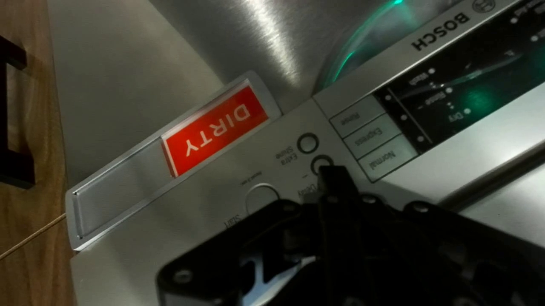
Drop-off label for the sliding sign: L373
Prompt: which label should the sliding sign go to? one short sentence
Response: The sliding sign should go to L373.

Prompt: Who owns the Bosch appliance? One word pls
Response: Unknown

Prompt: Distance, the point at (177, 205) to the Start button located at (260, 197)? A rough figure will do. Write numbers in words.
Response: six centimetres

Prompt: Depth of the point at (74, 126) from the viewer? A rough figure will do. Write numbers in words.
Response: twenty-eight centimetres

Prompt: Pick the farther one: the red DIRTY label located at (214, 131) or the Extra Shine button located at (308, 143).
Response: the red DIRTY label

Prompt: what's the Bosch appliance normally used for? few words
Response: Washing dishes

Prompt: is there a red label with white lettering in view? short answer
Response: Yes, there is

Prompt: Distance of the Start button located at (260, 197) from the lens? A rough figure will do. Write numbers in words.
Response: nineteen centimetres

